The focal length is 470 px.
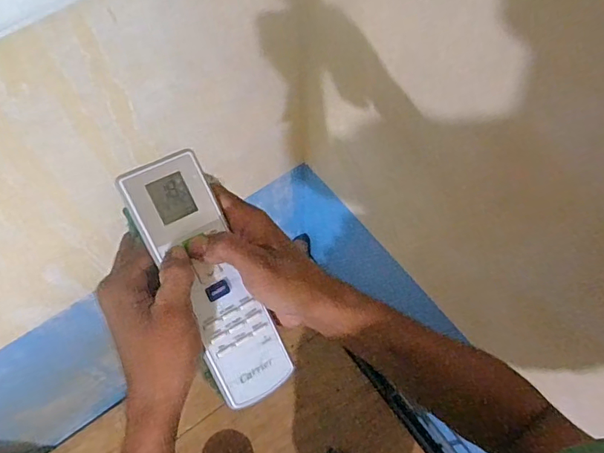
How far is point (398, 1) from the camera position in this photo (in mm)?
571

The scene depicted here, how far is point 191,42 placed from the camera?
0.666m

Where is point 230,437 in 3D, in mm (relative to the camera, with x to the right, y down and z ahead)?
(-222, 656, 1457)

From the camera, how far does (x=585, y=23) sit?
0.408 meters

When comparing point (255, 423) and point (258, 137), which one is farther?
point (255, 423)

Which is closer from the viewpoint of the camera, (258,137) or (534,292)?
(534,292)

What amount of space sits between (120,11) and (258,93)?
0.976 feet

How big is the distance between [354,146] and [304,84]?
0.479 ft

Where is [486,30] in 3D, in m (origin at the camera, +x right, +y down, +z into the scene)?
(0.192, -0.204, 0.485)

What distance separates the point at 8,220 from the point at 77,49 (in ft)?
0.989

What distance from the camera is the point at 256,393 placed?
1.149 ft

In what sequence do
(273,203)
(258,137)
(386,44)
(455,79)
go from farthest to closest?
(273,203), (258,137), (386,44), (455,79)

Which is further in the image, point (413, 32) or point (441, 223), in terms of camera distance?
point (441, 223)

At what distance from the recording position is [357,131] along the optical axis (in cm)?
82.2

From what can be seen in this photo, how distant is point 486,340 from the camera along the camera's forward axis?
840mm

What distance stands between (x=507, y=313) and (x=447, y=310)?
6.52 inches

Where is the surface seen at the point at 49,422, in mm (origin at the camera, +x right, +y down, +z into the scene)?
(-656, 508, 1218)

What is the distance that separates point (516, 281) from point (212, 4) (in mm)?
586

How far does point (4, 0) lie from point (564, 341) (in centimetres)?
76.7

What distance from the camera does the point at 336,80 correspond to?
775mm

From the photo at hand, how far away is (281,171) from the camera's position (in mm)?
1058

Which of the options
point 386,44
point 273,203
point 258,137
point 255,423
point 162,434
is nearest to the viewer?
point 162,434

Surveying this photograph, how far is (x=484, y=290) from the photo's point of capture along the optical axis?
0.769 metres
